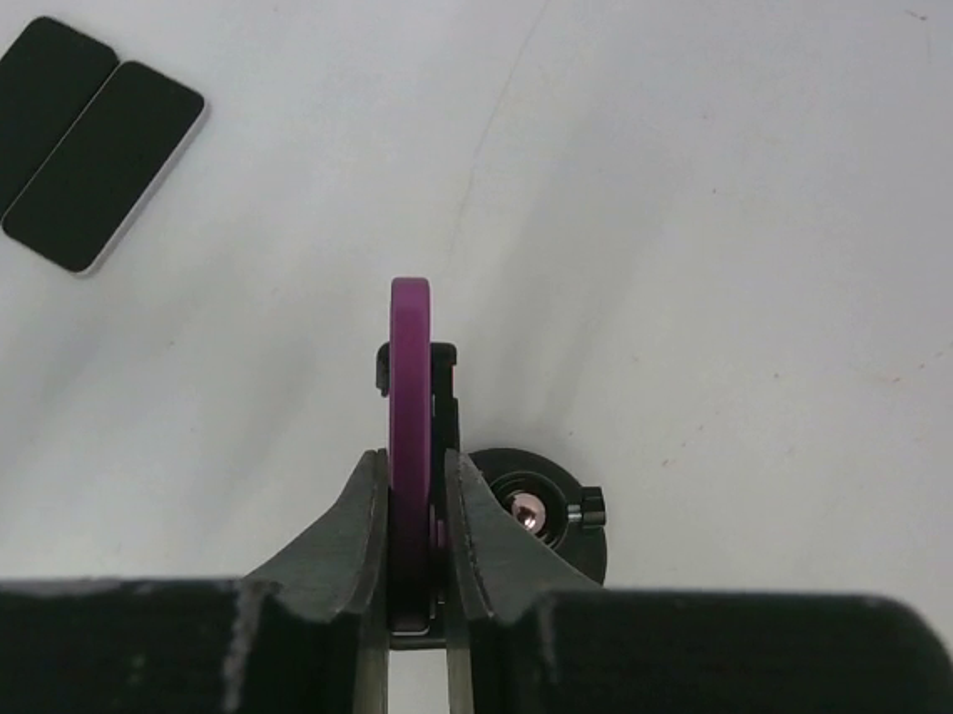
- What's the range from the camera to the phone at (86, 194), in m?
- Close to 0.418 m.
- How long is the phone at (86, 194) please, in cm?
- Roughly 14.4 cm.
